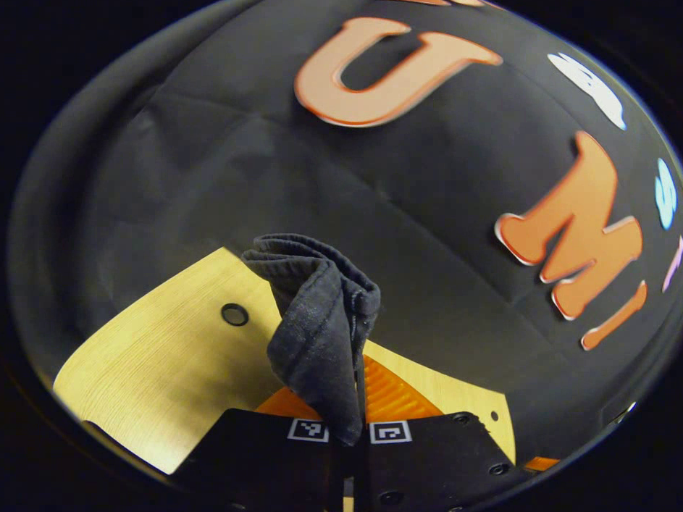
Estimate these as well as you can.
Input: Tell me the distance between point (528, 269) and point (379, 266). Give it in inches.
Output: Approximately 11.4 in
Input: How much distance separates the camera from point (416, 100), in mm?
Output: Approximately 252 mm
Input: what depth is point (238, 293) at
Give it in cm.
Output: Approximately 46.7 cm
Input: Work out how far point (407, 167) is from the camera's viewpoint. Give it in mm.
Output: Approximately 319 mm
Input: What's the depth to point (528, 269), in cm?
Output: Approximately 32.2 cm
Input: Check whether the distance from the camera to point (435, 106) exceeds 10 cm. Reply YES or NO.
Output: YES
